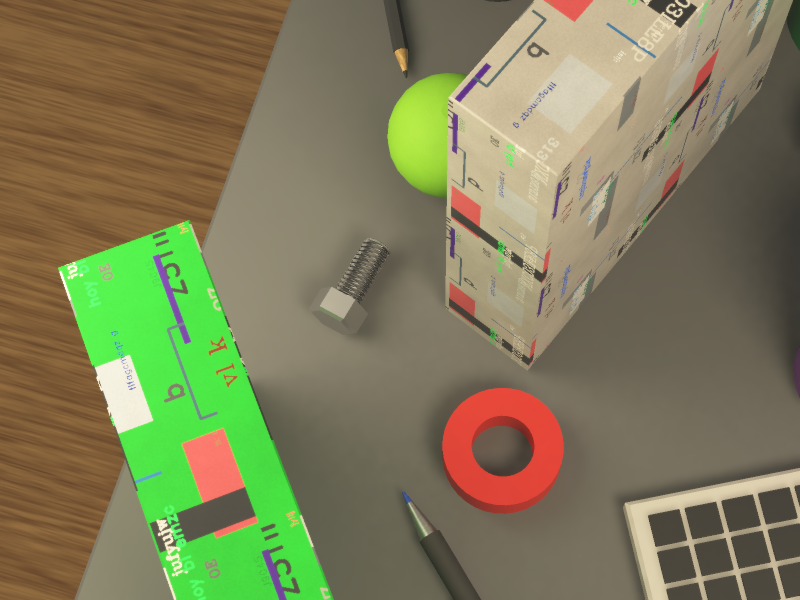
How far from the camera would you say pixel (524,375) is (centimeters)? No need to be exact.
=> 98 centimeters
Which has the larger distance to the camera, the box at (584,147) or the bolt at (350,290)?
=> the bolt
What's the distance to pixel (131,548) from the camera position (centimeters)? No need to be exact.
=> 96 centimeters
farther from camera: pixel (464,10) or pixel (550,300)?
=> pixel (464,10)
